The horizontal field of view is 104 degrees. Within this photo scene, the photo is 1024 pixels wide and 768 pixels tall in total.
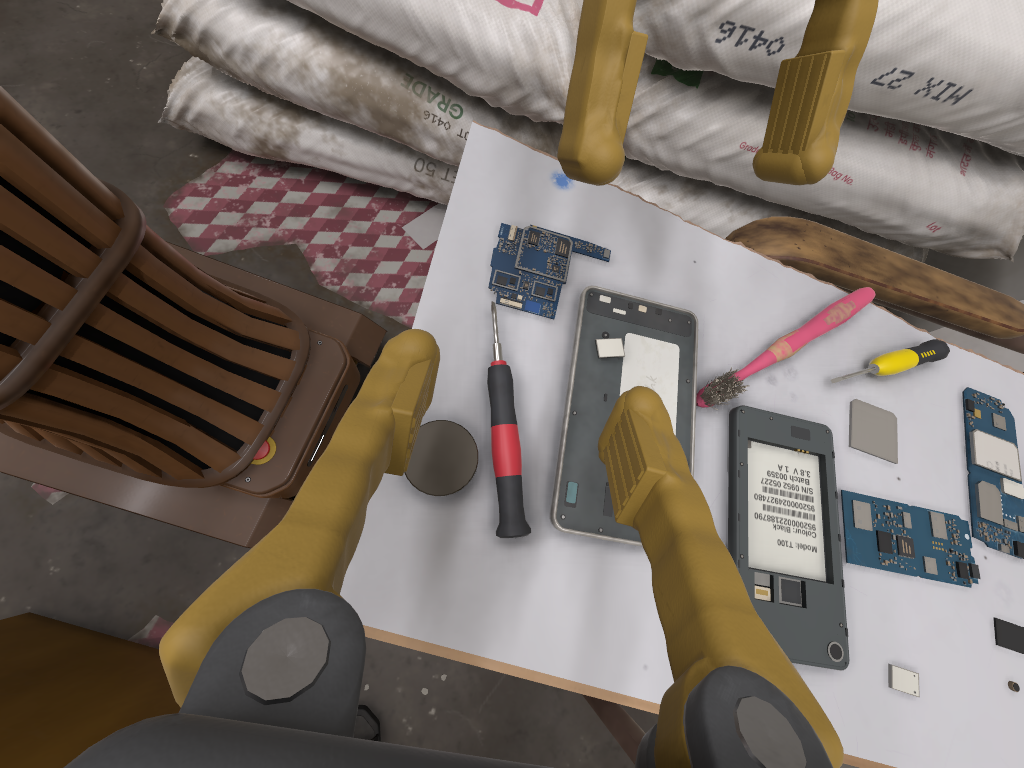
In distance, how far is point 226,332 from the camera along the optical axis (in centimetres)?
60.2

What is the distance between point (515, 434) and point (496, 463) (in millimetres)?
18

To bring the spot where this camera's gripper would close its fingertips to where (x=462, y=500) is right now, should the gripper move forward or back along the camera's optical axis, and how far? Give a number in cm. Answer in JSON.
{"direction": "forward", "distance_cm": 7.1}

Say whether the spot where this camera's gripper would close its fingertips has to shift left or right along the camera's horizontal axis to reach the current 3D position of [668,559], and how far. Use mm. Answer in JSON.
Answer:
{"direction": "right", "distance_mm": 31}

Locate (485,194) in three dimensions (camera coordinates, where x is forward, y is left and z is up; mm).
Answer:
(263, 17, 125)

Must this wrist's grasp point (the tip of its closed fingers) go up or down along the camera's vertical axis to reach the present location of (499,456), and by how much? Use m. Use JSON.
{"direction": "down", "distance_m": 0.032}

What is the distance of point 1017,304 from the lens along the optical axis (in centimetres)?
41.4

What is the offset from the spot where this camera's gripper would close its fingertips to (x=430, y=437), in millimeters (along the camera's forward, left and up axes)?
(64, 45, -22)

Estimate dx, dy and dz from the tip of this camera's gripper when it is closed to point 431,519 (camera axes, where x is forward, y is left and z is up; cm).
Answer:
(6.5, 4.5, -6.3)

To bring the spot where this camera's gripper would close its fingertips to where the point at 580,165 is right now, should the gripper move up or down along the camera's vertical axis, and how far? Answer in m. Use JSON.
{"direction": "up", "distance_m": 0.076}

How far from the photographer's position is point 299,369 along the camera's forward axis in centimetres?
67.7

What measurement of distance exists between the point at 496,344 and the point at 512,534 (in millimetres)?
100

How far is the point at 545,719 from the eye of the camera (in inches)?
30.62

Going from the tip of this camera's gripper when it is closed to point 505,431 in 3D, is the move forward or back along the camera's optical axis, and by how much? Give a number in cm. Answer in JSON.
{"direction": "forward", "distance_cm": 6.9}

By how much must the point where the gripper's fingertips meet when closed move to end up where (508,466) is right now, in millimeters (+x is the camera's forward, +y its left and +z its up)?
(64, 6, -37)

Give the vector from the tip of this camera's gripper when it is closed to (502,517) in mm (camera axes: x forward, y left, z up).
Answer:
(60, 9, -61)

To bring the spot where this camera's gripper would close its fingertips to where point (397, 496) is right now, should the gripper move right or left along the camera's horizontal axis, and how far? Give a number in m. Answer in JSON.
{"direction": "left", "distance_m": 0.062}

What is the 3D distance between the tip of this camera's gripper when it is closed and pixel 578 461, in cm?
9.5

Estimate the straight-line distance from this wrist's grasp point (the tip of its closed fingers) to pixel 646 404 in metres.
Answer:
0.040
